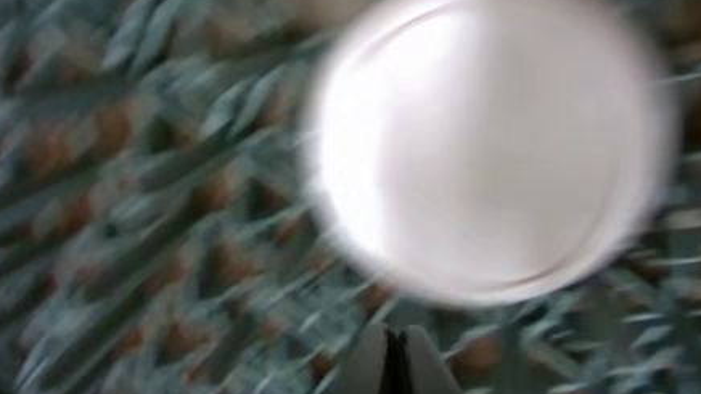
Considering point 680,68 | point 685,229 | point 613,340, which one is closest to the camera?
point 680,68

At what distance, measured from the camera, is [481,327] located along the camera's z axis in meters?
0.254

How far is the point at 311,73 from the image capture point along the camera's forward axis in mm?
223

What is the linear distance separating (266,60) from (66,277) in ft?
0.542

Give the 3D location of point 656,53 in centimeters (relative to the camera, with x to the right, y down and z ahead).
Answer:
(12.1, -5.6, 19.2)

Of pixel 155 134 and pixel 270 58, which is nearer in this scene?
pixel 270 58

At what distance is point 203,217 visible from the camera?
26.1 centimetres

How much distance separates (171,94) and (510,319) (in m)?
0.188

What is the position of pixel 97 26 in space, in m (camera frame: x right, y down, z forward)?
(-0.111, -0.075, 0.233)

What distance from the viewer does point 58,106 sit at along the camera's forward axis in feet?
0.842

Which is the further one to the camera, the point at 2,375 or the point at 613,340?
the point at 2,375

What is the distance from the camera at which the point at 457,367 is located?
0.861 feet

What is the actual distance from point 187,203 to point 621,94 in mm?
200

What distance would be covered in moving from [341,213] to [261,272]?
0.118 m

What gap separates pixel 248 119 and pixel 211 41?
3.7 centimetres

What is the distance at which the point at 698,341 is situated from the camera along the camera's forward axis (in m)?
0.232

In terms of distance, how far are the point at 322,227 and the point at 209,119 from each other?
0.071m

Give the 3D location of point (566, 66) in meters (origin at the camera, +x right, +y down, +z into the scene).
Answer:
(0.057, -0.035, 0.132)

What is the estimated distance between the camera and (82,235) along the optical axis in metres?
0.280

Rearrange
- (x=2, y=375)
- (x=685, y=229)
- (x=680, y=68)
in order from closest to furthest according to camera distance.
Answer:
(x=680, y=68)
(x=685, y=229)
(x=2, y=375)

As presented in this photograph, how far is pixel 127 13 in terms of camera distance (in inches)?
8.99

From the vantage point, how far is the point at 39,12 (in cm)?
23.6
